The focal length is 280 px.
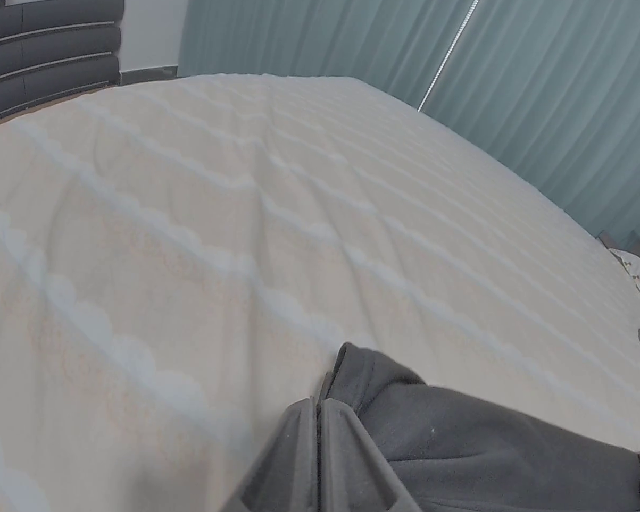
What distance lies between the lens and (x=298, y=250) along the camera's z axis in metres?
0.20

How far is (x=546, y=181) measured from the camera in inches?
47.35

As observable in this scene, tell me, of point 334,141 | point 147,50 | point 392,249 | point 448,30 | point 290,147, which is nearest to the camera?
point 392,249

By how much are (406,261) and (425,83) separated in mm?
1371

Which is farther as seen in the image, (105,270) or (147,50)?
(147,50)

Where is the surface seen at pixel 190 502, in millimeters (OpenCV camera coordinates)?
(-50, 94, 76)

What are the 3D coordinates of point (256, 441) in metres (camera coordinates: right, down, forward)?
(-0.027, 0.079, 0.103)

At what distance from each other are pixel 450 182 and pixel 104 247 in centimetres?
49.0

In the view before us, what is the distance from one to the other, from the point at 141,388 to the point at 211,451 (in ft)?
0.13

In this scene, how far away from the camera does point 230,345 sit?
129mm

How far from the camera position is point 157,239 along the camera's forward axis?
158mm

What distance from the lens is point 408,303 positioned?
0.654 ft

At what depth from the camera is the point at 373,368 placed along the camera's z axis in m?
0.13

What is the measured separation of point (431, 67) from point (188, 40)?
1.56m

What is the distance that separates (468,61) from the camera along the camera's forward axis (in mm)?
1063

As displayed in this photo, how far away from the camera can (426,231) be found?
0.943ft

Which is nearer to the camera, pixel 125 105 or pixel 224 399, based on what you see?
pixel 224 399

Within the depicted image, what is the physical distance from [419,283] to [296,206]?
121 millimetres

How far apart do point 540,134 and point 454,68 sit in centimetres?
54.2

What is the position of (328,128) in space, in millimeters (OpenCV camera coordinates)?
(14, -198, 410)

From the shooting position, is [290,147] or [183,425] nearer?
[183,425]

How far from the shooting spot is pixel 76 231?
137 mm

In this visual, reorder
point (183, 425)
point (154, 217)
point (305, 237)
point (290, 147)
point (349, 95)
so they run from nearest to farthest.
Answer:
point (183, 425)
point (154, 217)
point (305, 237)
point (290, 147)
point (349, 95)
